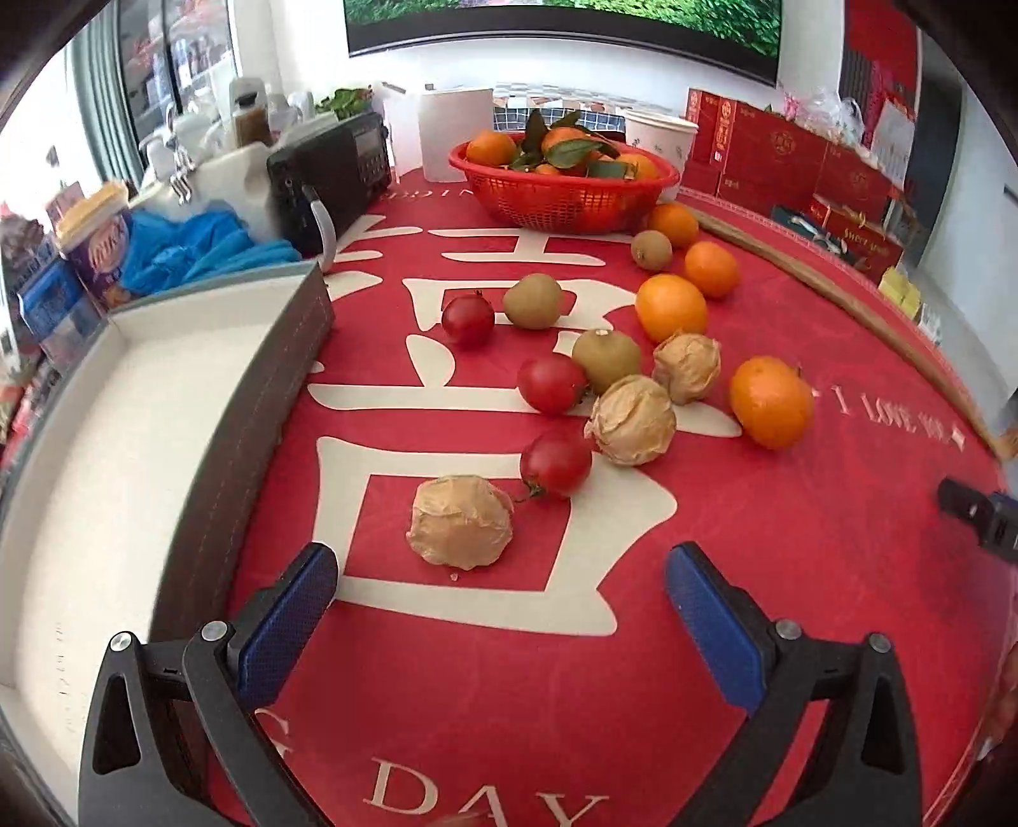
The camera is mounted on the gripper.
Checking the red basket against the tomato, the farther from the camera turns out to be the red basket.
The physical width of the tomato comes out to 0.023 m.
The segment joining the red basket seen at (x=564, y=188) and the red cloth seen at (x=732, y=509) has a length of 0.190 m.
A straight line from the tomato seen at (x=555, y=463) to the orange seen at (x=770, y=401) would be 0.085 m long.
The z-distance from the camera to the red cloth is 0.121 m.
